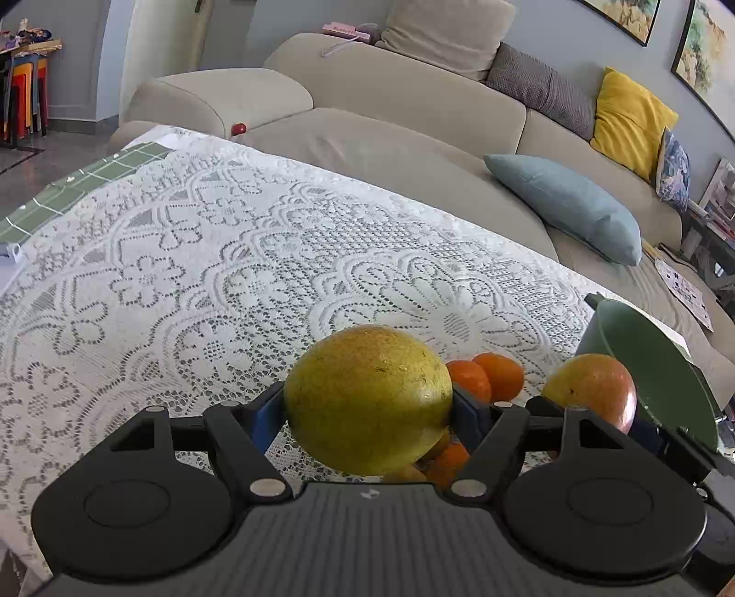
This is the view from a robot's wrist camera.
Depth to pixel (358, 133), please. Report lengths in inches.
It's roughly 28.9 in from the lens.
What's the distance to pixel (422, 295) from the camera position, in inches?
About 13.1 in.
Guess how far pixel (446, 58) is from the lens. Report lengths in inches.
The camera is 39.4 in from pixel (446, 58).
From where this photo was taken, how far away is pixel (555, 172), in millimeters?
Close to 704 mm.
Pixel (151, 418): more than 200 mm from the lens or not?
no
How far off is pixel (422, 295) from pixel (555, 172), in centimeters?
Roughly 63.4 cm in a straight line.
